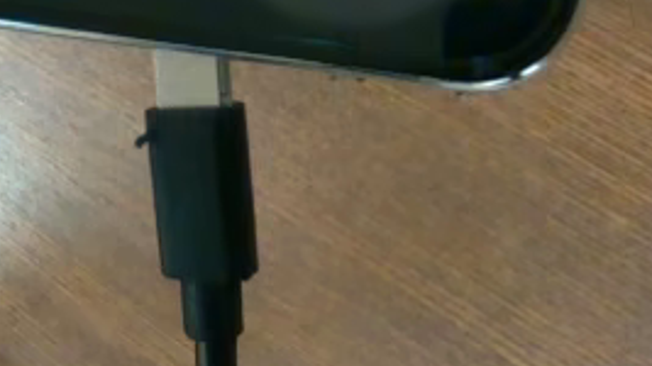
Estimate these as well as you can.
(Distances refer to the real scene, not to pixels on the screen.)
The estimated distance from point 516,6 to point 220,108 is 1.2 inches.
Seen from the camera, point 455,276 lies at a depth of 11.0 inches.
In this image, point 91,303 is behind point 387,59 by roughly 9.1 inches.
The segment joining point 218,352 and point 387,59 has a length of 1.6 inches.
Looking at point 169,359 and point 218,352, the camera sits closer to point 218,352.
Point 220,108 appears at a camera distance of 3.3 inches.
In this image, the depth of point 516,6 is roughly 2.8 inches.
